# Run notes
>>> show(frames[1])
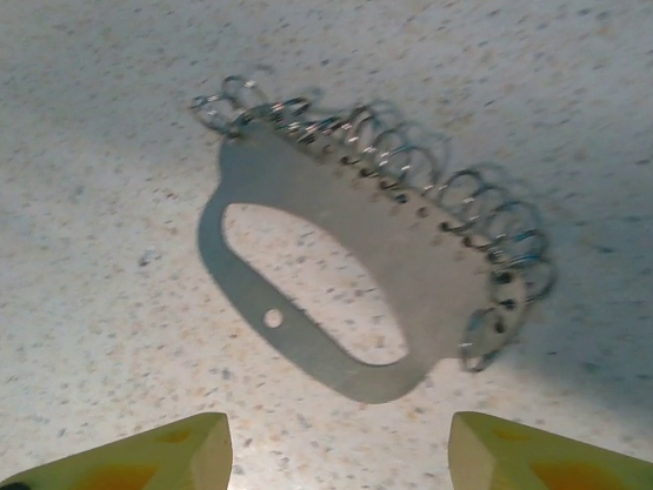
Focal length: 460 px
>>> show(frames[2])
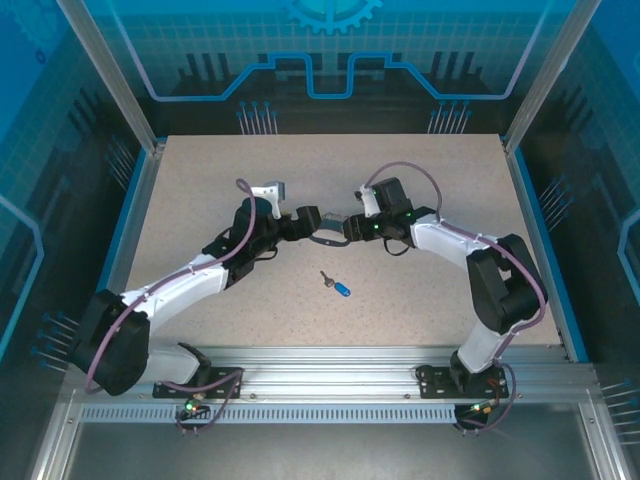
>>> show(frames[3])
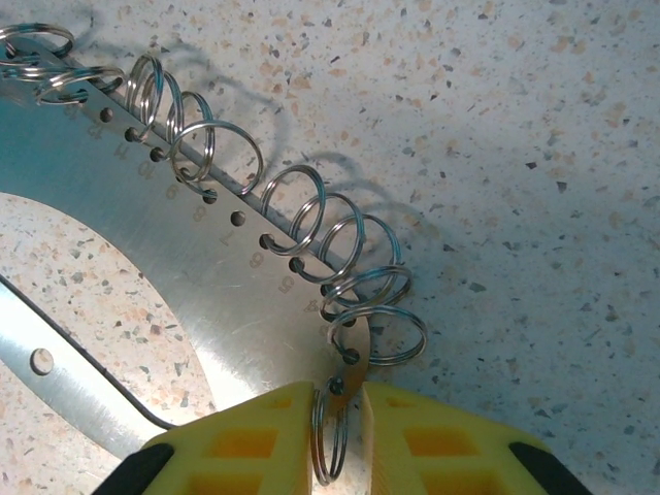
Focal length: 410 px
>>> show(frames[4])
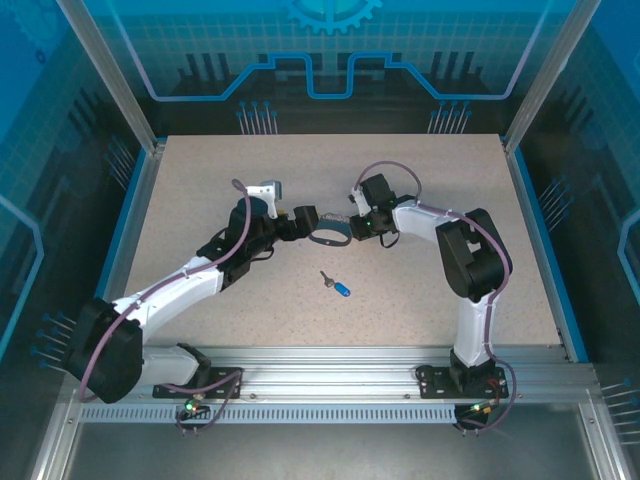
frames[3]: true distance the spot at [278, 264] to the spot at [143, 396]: 5.4cm.
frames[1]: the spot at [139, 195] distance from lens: 23.3cm.
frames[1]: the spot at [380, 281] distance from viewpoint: 17.7cm.
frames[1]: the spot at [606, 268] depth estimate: 14.9cm.
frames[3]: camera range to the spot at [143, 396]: 11.3cm.
